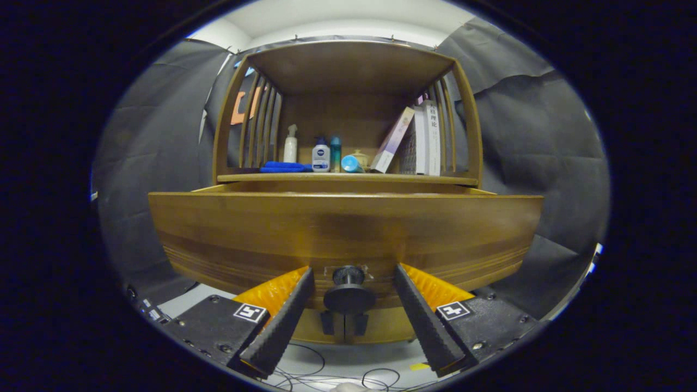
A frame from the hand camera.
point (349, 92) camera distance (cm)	56.5
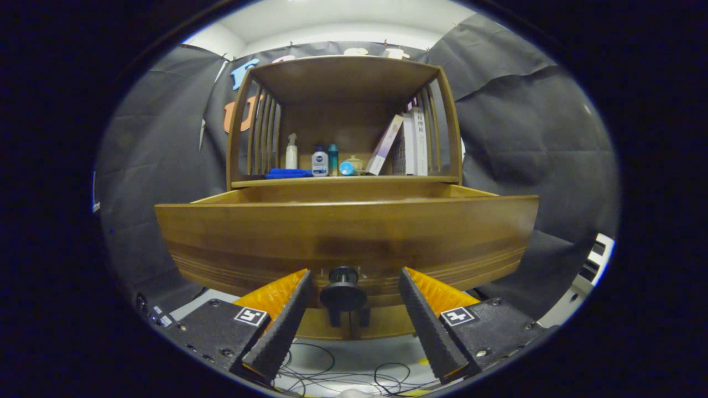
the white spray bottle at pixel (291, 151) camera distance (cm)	61.0
